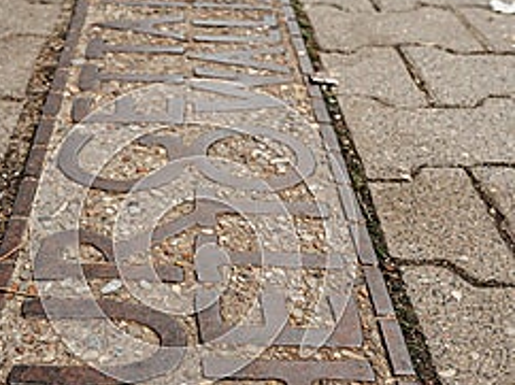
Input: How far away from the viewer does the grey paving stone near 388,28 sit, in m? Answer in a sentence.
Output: Relative to the camera, the grey paving stone near 388,28 sits at a depth of 1.596 meters.
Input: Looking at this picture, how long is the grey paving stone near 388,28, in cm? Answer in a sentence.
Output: At full length, the grey paving stone near 388,28 measures close to 19.0 centimeters.
